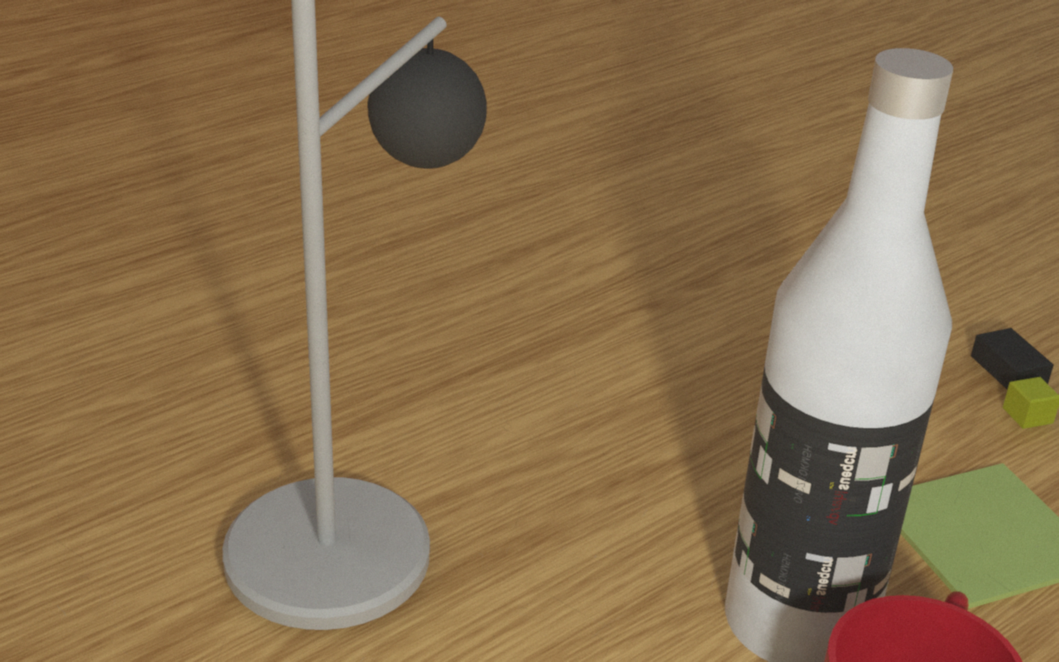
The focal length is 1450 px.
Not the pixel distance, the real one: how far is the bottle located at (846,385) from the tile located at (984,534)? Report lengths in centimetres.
About 22.9 cm
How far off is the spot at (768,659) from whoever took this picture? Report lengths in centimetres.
About 70.8 cm
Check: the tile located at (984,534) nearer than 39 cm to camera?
No
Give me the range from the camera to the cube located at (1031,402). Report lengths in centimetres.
About 86.3 cm
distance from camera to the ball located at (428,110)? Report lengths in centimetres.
About 66.1 cm
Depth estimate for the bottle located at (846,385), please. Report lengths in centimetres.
About 61.0 cm
